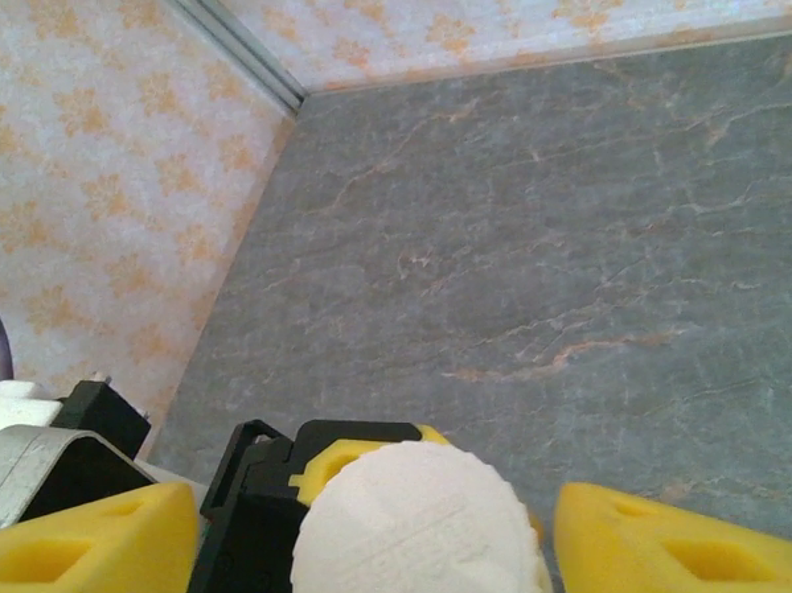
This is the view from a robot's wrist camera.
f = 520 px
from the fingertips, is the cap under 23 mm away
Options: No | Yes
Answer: Yes
